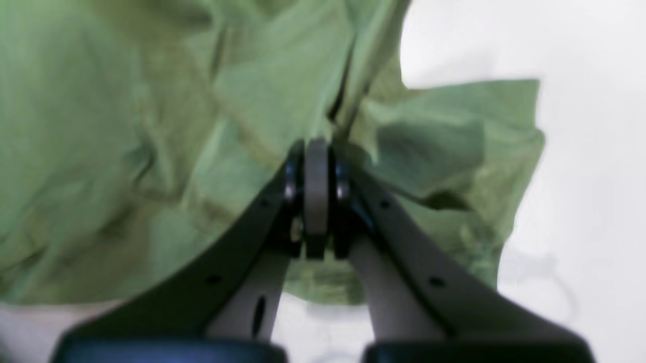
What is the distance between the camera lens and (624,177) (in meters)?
0.14

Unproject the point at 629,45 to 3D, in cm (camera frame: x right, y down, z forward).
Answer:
(14.2, -6.4, 12.5)

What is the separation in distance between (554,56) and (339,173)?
12.8cm

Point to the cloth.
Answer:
(151,150)

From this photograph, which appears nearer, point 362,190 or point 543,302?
point 362,190

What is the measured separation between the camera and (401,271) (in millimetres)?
62

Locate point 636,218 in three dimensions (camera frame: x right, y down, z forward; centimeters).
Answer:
(16.6, 1.9, 14.4)

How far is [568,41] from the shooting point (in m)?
0.13

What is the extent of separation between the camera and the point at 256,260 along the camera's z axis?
0.216 ft

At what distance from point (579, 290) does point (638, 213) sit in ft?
0.18

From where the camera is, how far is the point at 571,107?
0.450ft

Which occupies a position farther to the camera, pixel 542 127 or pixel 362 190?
pixel 542 127

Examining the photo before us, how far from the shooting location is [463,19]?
13.8cm

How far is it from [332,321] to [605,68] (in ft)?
0.72

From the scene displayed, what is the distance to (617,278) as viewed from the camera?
155 millimetres

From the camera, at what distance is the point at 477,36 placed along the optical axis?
13.8 cm

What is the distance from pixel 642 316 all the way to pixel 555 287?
0.169 feet

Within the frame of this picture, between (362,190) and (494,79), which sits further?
(494,79)
